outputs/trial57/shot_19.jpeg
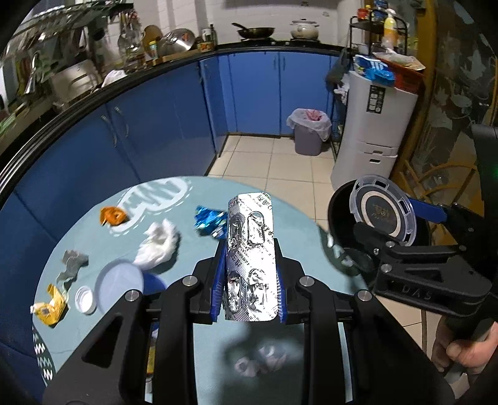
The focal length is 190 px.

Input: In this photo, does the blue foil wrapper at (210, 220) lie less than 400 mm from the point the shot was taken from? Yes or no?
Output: Yes.
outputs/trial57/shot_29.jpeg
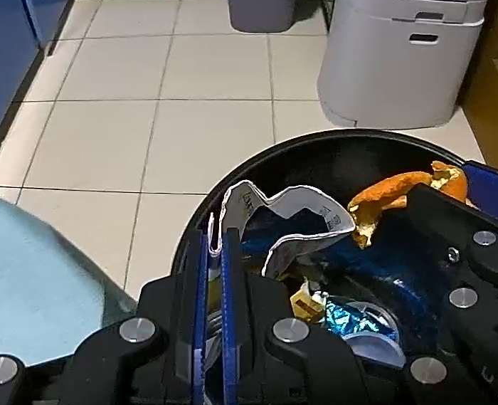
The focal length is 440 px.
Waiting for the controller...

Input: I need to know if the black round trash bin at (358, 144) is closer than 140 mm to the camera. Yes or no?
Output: No.
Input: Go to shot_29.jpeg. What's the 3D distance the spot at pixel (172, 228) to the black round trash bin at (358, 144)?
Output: I'd say 660 mm.
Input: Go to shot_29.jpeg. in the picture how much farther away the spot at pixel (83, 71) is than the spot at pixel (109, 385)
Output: Something like 1118 mm.
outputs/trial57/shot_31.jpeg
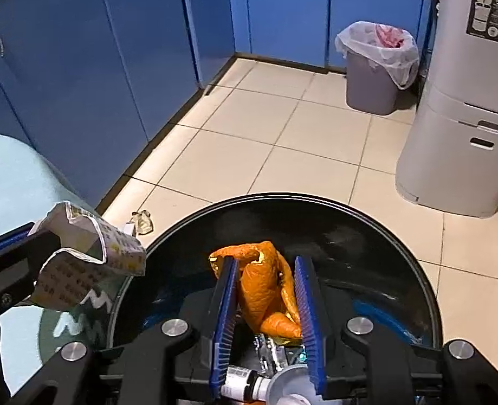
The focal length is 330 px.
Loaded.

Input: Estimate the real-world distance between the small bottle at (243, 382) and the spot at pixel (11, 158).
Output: approx 358 mm
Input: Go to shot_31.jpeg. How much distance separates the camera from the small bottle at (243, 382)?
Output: About 354 mm.
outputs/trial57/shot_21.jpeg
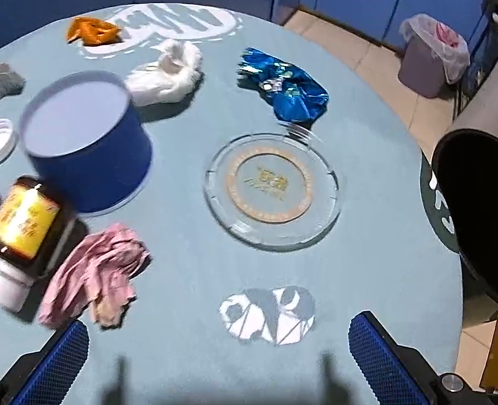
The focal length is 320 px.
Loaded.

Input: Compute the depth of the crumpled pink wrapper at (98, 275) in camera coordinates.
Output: About 146 mm.
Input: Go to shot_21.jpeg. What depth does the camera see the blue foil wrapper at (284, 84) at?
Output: Estimated at 231 mm.
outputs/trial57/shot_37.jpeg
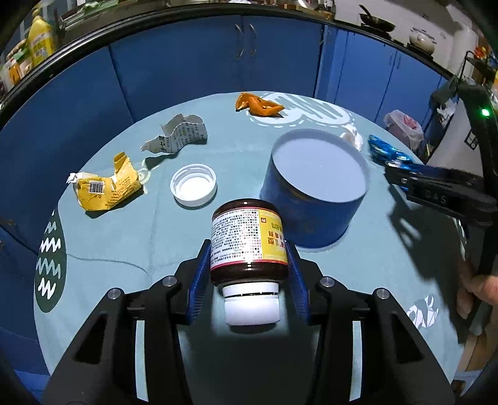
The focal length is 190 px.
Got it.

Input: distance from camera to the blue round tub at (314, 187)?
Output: I'd say 108 mm.
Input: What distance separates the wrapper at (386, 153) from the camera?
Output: Close to 179 mm.
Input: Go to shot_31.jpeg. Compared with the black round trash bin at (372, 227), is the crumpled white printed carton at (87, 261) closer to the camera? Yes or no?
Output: Yes.
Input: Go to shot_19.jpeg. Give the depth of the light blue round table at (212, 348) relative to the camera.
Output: I'd say 151 mm.
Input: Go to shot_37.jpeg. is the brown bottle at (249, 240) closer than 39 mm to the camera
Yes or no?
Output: No.
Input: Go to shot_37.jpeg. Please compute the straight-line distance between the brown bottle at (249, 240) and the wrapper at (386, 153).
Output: approx 198 mm
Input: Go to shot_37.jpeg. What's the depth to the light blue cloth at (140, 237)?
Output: 141 mm from the camera.
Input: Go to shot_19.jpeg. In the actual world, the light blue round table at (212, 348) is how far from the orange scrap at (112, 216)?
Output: The distance is about 259 mm.
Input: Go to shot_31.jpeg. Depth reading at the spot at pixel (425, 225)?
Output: About 874 mm.
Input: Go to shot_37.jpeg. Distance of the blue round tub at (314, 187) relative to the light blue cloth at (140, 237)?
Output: Approximately 139 mm.
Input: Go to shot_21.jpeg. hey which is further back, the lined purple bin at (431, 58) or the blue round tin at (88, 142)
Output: The more distant is the lined purple bin.
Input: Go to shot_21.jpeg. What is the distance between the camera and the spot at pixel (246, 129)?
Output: About 228 mm from the camera.
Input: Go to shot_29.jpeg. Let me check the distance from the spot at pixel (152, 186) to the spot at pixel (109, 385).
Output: Approximately 918 mm.
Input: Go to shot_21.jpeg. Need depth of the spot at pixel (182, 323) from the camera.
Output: Roughly 158 mm from the viewpoint.
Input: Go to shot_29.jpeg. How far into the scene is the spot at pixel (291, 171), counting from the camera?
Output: It's 294 mm away.
